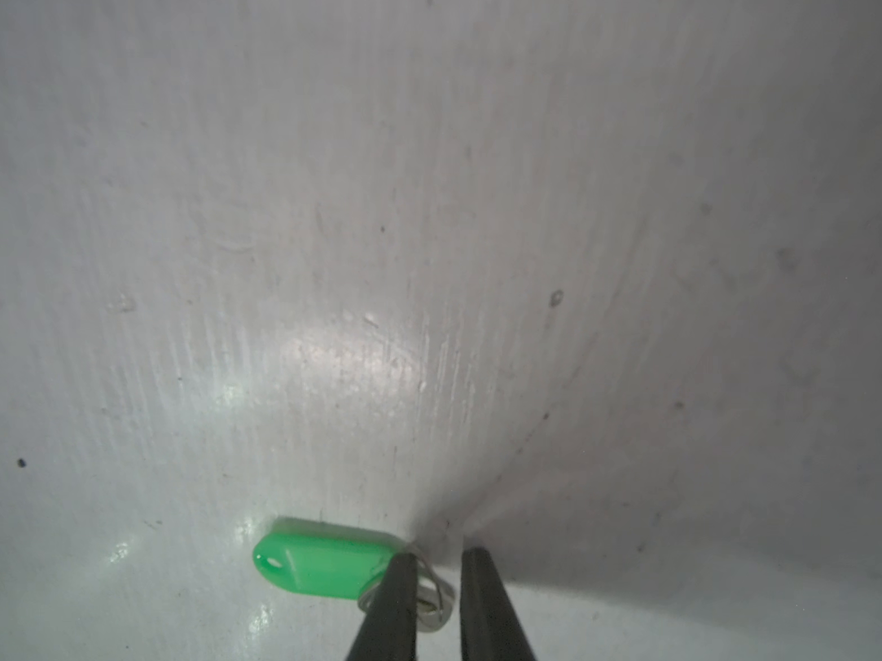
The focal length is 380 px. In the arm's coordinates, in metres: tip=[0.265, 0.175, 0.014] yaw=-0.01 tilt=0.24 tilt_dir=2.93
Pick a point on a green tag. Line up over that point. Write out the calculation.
Green tag: at (321, 560)
Where the gripper would land: (422, 558)
Offset right in the image ≈ -0.026 m
Offset up in the image ≈ -0.003 m
Image right, in the arm's axes = (cos(yaw), sin(yaw)) = (cos(-0.01), sin(-0.01)) = (1.000, -0.010)
Image up, in the arm's axes = (-sin(yaw), cos(yaw)) = (0.010, 1.000)
Move = offset right * image right + offset up * image up = -0.026 * (1.000, -0.010) + (-0.003) * (0.010, 1.000) = (-0.026, -0.003) m
New position = tip + move = (0.265, 0.175) + (-0.026, -0.003) = (0.239, 0.172) m
Distance to move = sqrt((-0.026)^2 + (-0.003)^2) = 0.026 m
Lined up before moving (within 0.02 m)? 0.026 >= 0.02, so no
